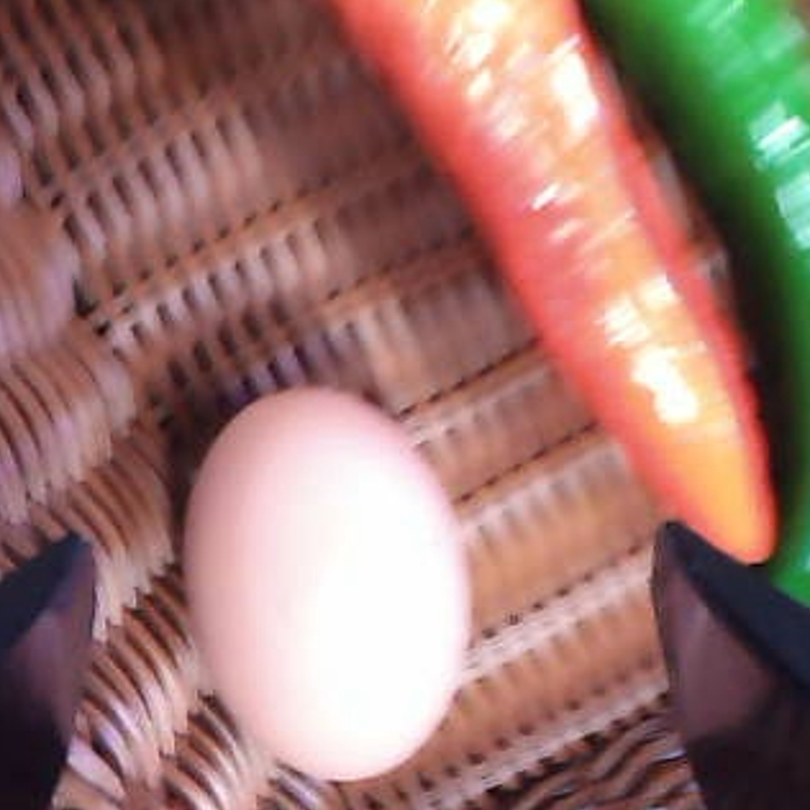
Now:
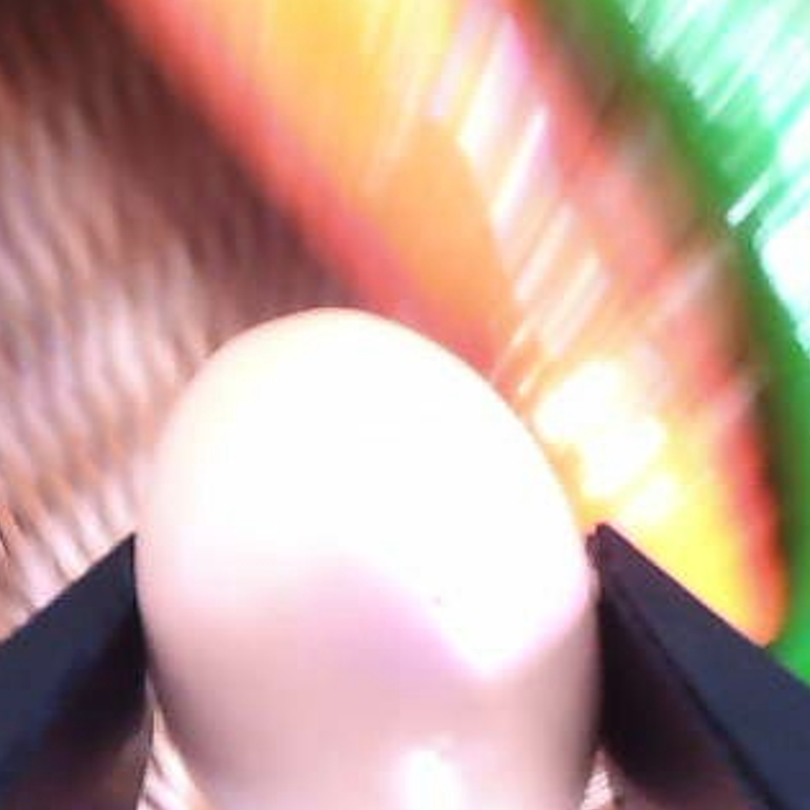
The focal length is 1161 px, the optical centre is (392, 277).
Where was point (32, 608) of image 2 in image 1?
hidden
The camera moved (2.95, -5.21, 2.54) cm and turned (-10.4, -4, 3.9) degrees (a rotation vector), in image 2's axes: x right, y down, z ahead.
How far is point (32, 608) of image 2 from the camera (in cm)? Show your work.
In image 1: hidden, so can't triangulate
Depth ≈ 17.9 cm
